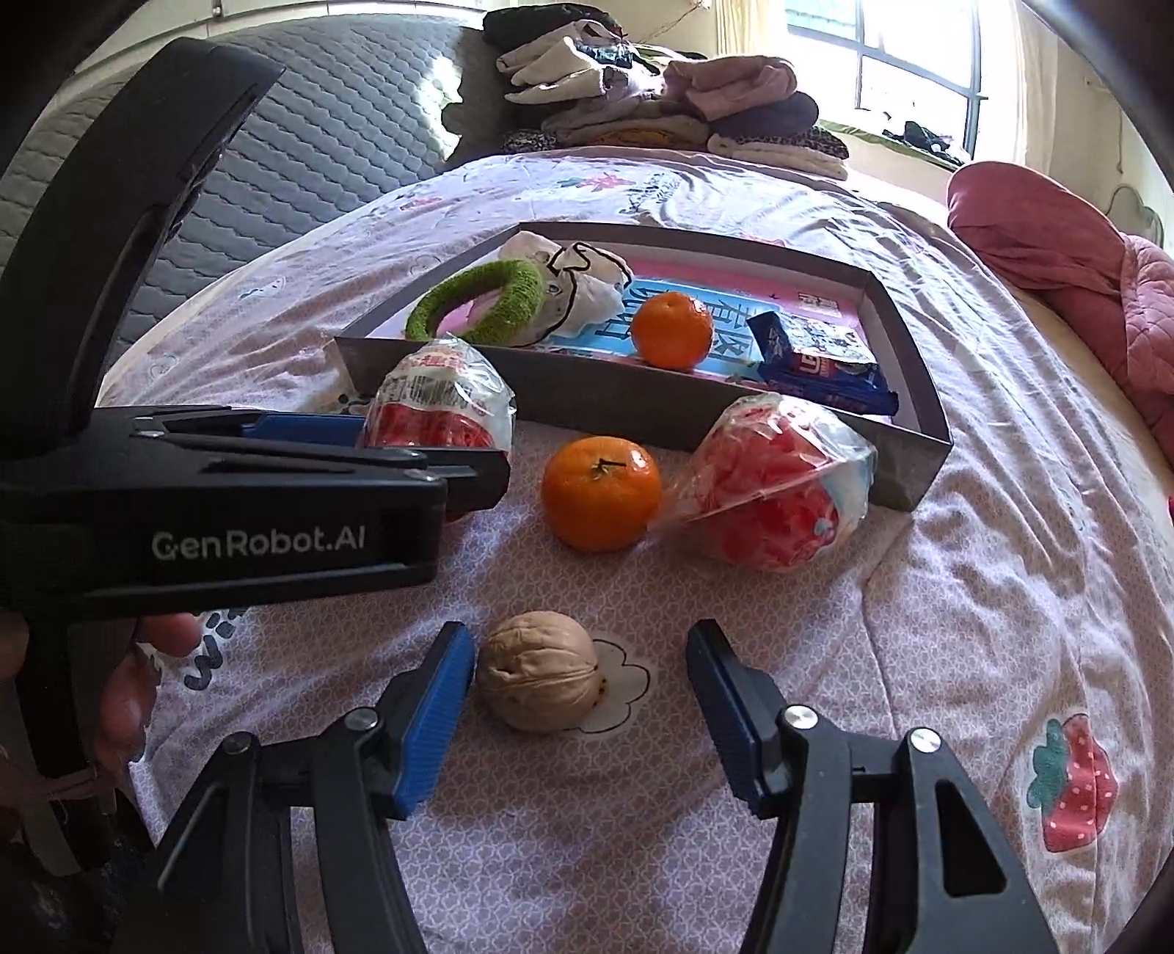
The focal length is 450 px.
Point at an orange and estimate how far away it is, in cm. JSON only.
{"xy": [601, 485], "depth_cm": 13.2}
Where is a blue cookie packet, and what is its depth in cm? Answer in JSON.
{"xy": [821, 362], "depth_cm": 16.7}
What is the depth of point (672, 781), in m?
0.103
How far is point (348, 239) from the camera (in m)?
0.451
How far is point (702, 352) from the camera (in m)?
0.196
